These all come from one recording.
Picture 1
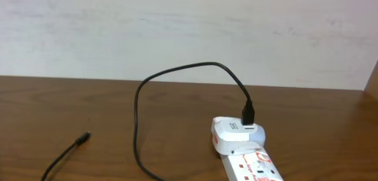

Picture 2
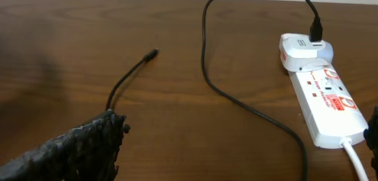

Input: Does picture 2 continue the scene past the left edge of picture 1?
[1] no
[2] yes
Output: [2]
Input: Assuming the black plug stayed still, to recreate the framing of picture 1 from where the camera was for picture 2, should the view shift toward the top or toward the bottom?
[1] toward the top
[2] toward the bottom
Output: [1]
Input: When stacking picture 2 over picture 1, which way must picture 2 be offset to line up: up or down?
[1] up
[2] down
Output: [2]
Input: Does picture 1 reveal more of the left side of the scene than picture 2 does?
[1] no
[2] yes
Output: [1]
